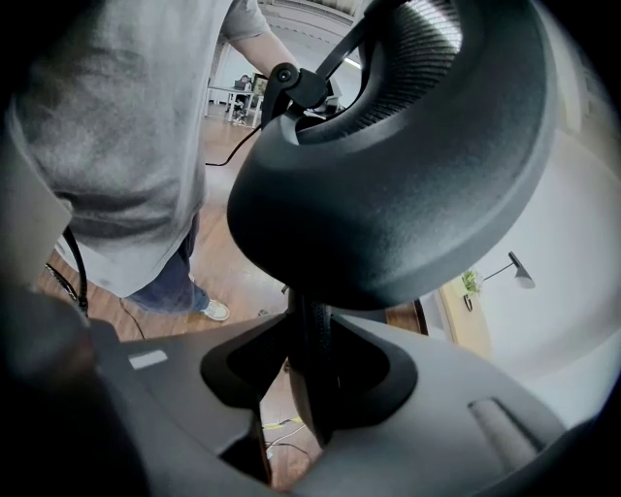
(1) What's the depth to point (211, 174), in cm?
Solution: 139.6 cm
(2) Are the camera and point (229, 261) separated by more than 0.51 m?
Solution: yes
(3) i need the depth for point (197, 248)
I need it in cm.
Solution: 90.9 cm
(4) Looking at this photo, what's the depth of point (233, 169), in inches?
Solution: 62.7 in
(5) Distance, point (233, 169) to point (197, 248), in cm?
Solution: 119.4 cm
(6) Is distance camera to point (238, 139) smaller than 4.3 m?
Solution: yes
